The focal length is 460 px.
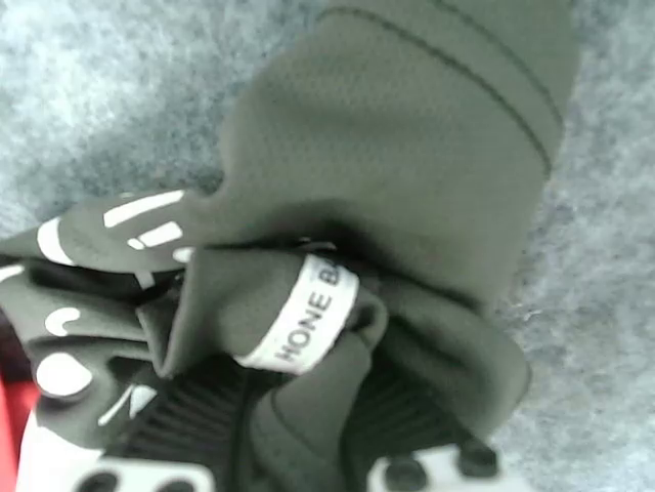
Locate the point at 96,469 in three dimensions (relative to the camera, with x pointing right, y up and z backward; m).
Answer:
(-0.035, -0.036, -0.073)

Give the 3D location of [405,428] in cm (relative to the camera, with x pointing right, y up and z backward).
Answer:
(1.7, -3.5, -8.8)

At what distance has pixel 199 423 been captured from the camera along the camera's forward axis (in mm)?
87

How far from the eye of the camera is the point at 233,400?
0.09m

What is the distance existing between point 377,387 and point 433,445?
0.059 ft

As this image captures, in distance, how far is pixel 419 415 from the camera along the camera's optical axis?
0.299 ft

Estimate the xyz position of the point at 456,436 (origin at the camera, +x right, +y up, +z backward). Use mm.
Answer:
(25, -35, -86)

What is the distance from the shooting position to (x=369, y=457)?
0.08 m

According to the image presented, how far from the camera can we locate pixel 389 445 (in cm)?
8.4

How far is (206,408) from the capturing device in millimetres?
91

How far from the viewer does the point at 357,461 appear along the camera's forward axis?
82 mm

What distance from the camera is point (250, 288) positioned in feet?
0.30

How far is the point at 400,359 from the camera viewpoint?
0.11 m
